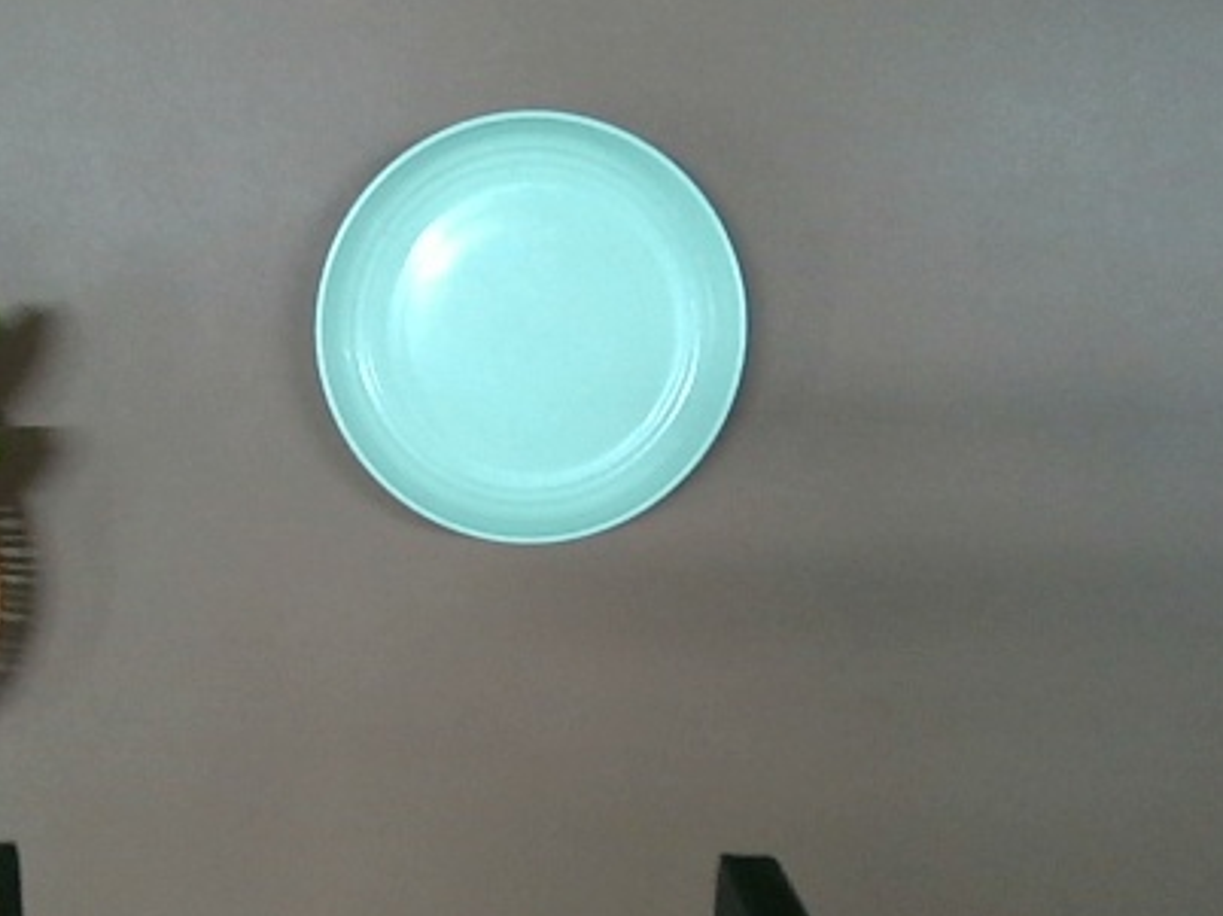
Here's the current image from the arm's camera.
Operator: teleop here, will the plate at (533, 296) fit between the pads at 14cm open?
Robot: Nope.
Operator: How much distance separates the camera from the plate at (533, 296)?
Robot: ~56.2cm.
